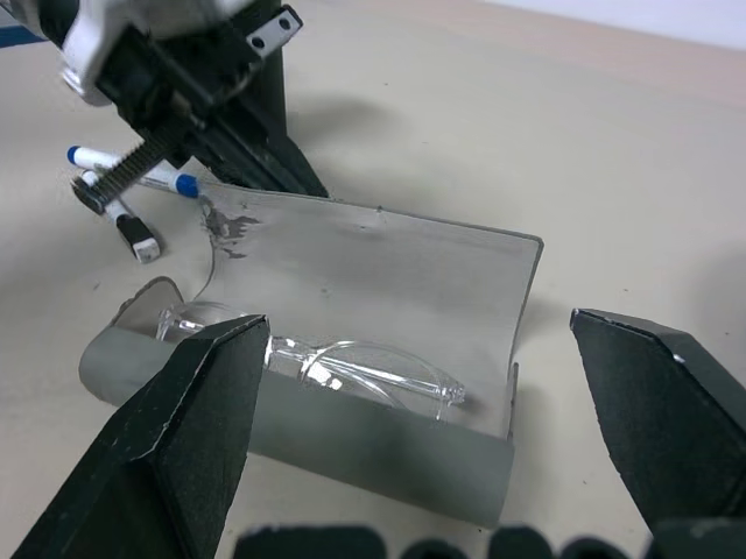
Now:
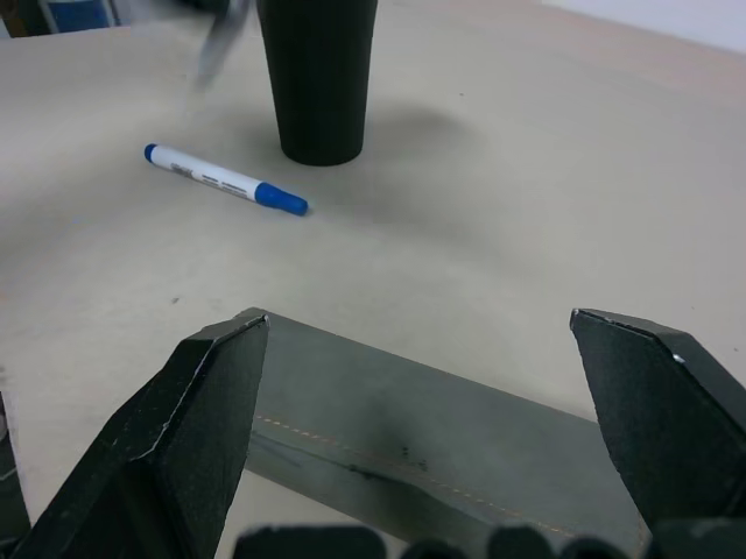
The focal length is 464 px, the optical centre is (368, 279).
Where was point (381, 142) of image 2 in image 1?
[307, 131]
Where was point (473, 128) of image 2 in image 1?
[397, 114]
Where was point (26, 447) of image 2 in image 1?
out of view
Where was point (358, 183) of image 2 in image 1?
hidden
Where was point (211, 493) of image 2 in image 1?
on the gripper
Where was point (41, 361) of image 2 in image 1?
out of view
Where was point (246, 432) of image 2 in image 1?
on the gripper
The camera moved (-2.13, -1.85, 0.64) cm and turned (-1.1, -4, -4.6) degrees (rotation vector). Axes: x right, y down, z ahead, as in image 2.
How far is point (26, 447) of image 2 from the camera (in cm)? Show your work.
Same point in image 1: out of view, so can't triangulate
Estimated depth ≈ 16.0 cm
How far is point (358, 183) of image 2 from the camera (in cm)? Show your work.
Same point in image 1: hidden, so can't triangulate
Estimated depth ≈ 28.5 cm
